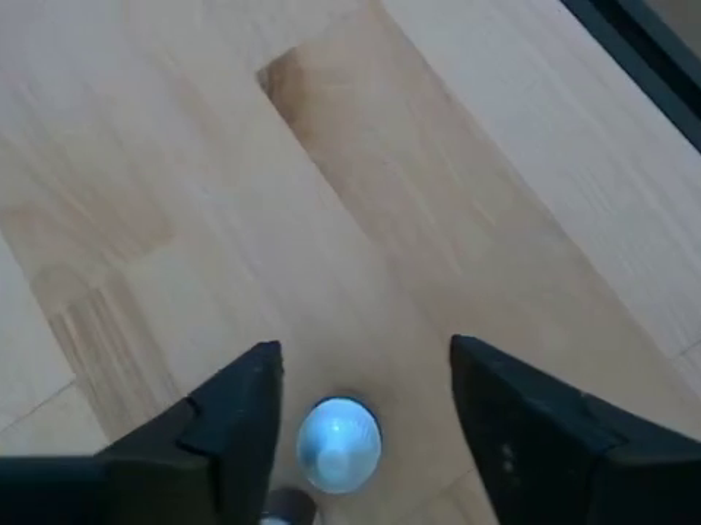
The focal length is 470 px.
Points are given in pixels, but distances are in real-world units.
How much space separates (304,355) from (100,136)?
97mm

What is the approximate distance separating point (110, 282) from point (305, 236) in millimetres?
61

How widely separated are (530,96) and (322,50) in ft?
0.214

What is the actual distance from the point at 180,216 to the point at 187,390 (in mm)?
52

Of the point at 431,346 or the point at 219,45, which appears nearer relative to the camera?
the point at 431,346

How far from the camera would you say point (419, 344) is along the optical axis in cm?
13.1

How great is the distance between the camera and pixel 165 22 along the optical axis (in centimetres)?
15.5

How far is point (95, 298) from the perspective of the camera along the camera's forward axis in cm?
13.8

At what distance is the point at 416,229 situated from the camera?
13.7cm

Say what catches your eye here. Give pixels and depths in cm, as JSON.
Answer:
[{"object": "small food-coloring bottle", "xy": [338, 441], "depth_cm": 8.8}, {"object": "wooden table", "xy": [111, 190], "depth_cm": 14.4}]

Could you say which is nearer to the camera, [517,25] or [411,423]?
[411,423]

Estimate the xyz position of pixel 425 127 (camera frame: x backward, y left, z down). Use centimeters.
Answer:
(-14.3, -2.2, -4.0)

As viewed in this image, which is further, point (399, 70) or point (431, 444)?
point (399, 70)

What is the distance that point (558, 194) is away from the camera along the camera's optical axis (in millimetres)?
137

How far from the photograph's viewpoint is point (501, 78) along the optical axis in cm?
14.5

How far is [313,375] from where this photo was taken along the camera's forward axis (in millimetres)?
131

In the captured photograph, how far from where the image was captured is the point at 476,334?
131 millimetres

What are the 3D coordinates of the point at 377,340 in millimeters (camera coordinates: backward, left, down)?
(-132, -7, 22)
